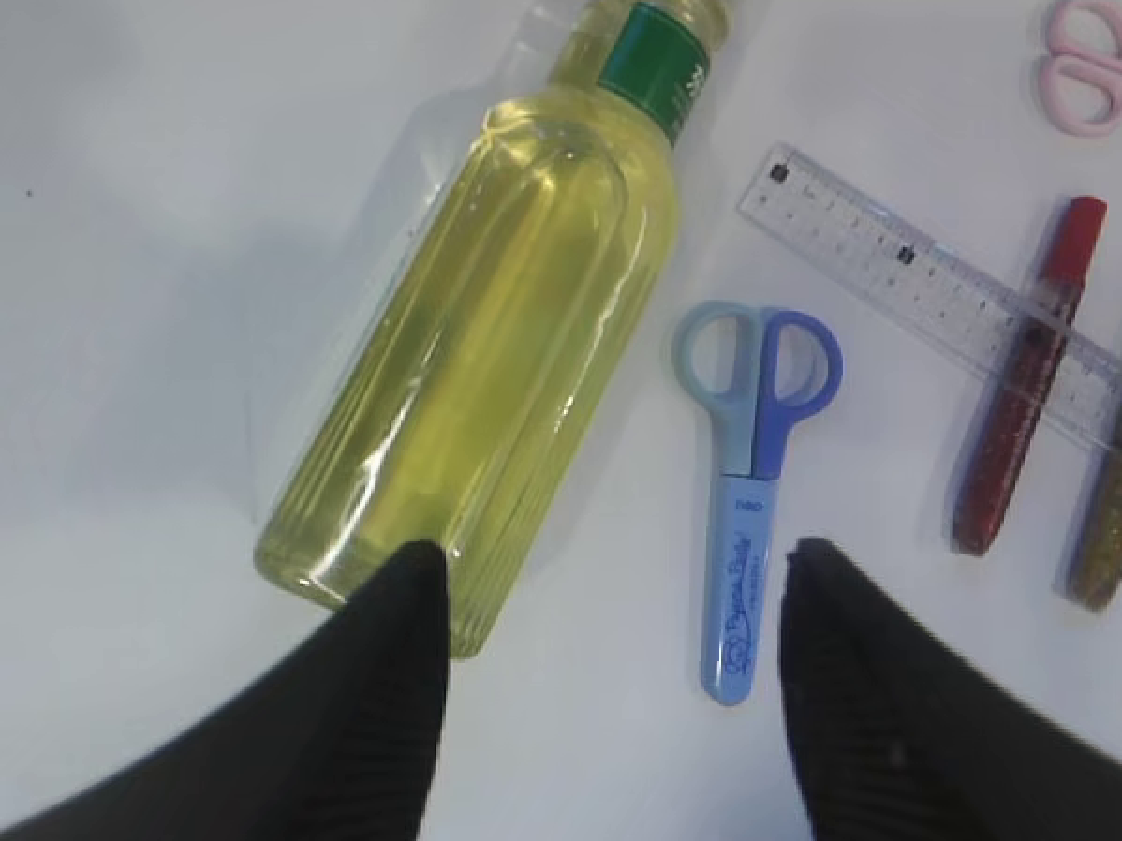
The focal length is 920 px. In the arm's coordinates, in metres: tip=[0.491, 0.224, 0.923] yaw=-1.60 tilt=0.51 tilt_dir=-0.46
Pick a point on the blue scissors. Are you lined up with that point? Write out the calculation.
Blue scissors: pixel (750, 450)
Spot straight below the gripper: (513, 530)
Error right in the image ≈ 0.079 m
Error up in the image ≈ 0.019 m
Image right, in the arm's axes = (cos(yaw), sin(yaw)) = (cos(-1.60), sin(-1.60)) = (-0.029, -1.000)
Image up, in the arm's axes = (-sin(yaw), cos(yaw)) = (1.000, -0.029)
Move = error right · image right + error up · image up = 0.079 · (-0.029, -1.000) + 0.019 · (1.000, -0.029) = (0.017, -0.080) m
New position = tip + move = (0.491, 0.224) + (0.017, -0.080) = (0.508, 0.144) m
Distance to move = √(0.017² + (-0.080)²) = 0.082 m
Lined up (within 0.02 m)? 0.082 ≥ 0.02, so no
